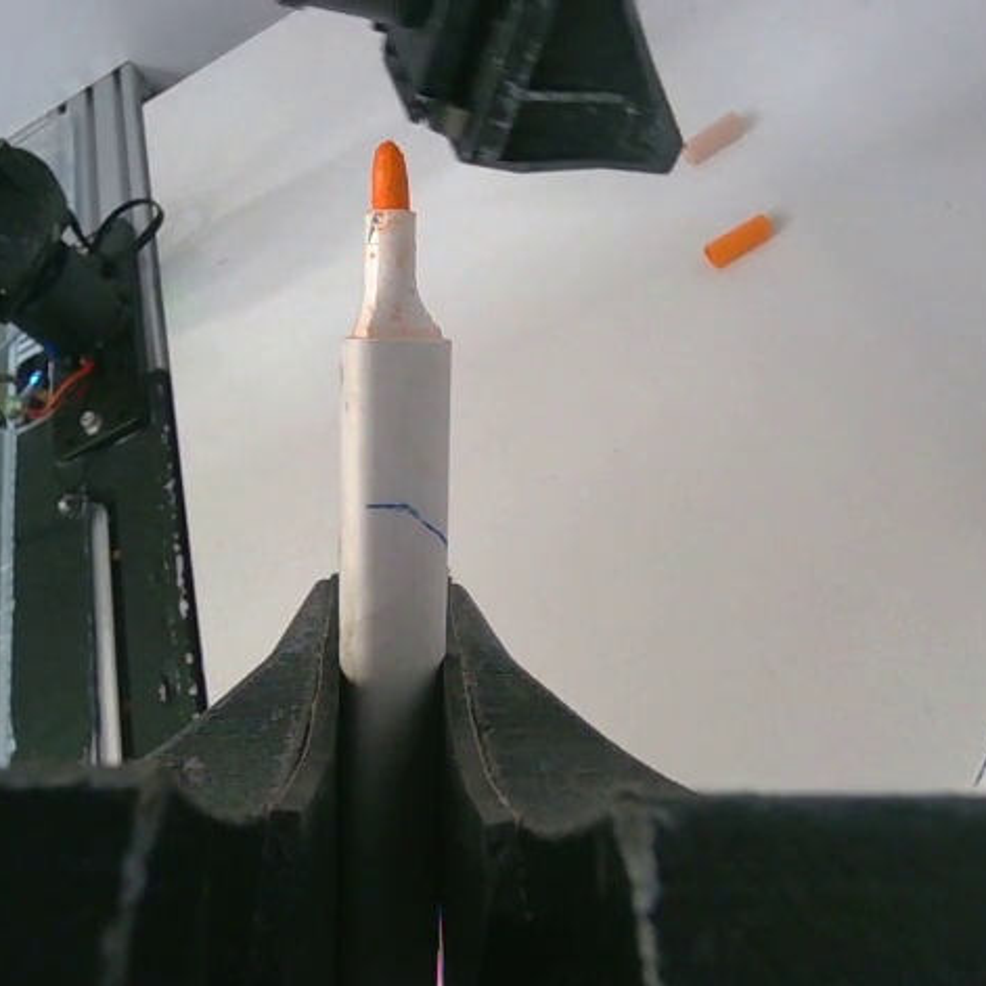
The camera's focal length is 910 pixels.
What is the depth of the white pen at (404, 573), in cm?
10.3
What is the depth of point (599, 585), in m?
0.390
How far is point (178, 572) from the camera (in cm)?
49.5
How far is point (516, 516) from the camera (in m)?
0.424
